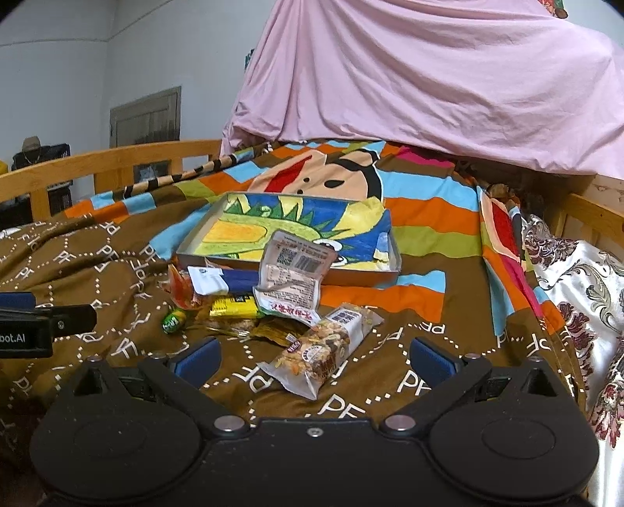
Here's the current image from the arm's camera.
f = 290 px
[request] Please verify whether the lens is less than 0.4 m from pixel x=153, y=302.
A) Yes
B) No
[reply] A
[request] how far away is pixel x=98, y=104 from the camera in this shot
A) 3.34 m
B) 1.63 m
[reply] B
[request] Quick one: depth of pixel x=199, y=69?
A) 3.51 m
B) 1.23 m
C) 2.08 m
D) 0.73 m
[reply] B
[request] Which is farther from the spot the photo was taken from, pixel x=486, y=295 or pixel x=499, y=110?
A) pixel x=486, y=295
B) pixel x=499, y=110
[reply] B
[request] For this image, determine the depth of pixel x=96, y=291.
A) 0.51 m
B) 0.31 m
[reply] B
[request] Work out how far pixel x=296, y=161 is from the camera's viewpoint.
A) 0.44 m
B) 0.71 m
[reply] B
